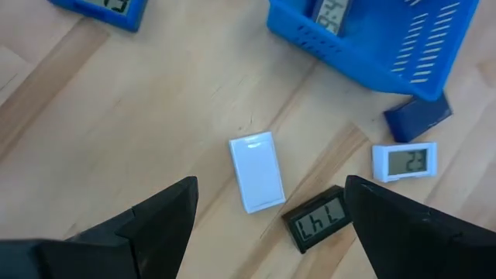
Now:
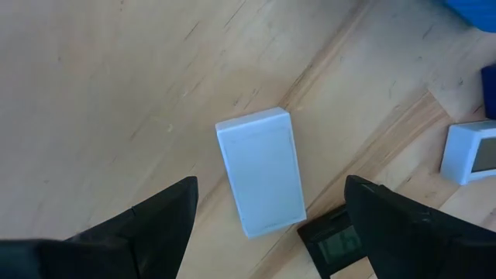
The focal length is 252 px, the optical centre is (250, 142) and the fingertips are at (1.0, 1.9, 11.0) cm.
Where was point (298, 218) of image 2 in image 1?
[281, 199]
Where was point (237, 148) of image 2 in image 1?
[242, 151]
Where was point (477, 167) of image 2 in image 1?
[391, 171]
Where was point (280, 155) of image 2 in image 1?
[267, 156]
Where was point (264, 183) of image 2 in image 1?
[258, 173]
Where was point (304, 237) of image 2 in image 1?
[287, 219]
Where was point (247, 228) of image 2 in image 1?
[248, 206]
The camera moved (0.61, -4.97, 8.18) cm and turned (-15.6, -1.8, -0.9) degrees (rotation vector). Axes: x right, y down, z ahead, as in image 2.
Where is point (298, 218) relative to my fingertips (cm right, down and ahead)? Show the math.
In image 1: (281, 199)
Lens distortion: small
Without the rotation = (281, 199) rotated by (15.6, 1.8, 0.9) degrees = (288, 130)
Disparity in y = 130 − 218 = -88 px
Pixels from centre = 130 − 142 = -12 px
Depth = (focal length × move down − pixels from centre × move ahead) / disparity = (252 × (-4.97) − (-12) × 8.18) / (-88) = (-1252.44 − (-98.16)) / (-88) = -1154.28 / (-88) = 13.1 cm
Right of the camera = (x − centre x) × depth / focal length = (298 − 250) × 13.1 / 252 = 2.5 cm
Down from the camera = (y − centre y) × depth / focal length = (218 − 142) × 13.1 / 252 = 4.0 cm
From the fingertips = (right, down, depth) − fingertips = (2.5, 4.0, 13.1) − (1.0, 1.9, 11.0) = (1.5, 2.1, 2.1) cm
Would the fingertips close on that exact spot? no
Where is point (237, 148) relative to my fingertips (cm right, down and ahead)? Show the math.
In image 1: (242, 151)
Lens distortion: small
Without the rotation = (242, 151) rotated by (15.6, 1.8, 0.9) degrees = (250, 81)
Disparity in y = 81 − 148 = -67 px
Pixels from centre = 81 − 142 = -61 px
Depth = (focal length × move down − pixels from centre × move ahead) / disparity = (252 × (-4.97) − (-61) × 8.18) / (-67) = (-1252.44 − (-498.98)) / (-67) = -753.46 / (-67) = 11.2 cm
Right of the camera = (x − centre x) × depth / focal length = (237 − 250) × 11.2 / 252 = -0.6 cm
Down from the camera = (y − centre y) × depth / focal length = (148 − 142) × 11.2 / 252 = 0.3 cm
From the fingertips = (right, down, depth) − fingertips = (-0.6, 0.3, 11.2) − (1.0, 1.9, 11.0) = (-1.6, -1.6, 0.2) cm
Would the fingertips close on that exact spot? maybe
